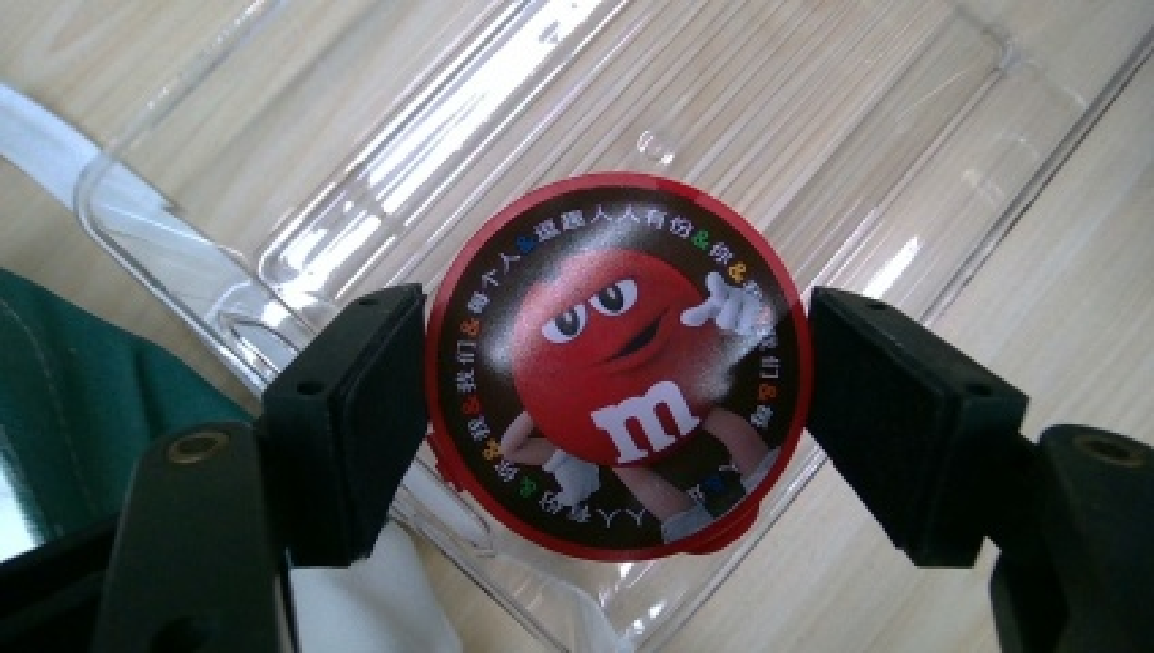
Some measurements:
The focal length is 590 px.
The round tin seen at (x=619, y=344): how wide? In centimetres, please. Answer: To fit around the round tin seen at (x=619, y=344), the fingers should spread 6.2 centimetres.
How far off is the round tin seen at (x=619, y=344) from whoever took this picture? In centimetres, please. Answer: The z-distance from the camera to the round tin seen at (x=619, y=344) is 9.3 centimetres.
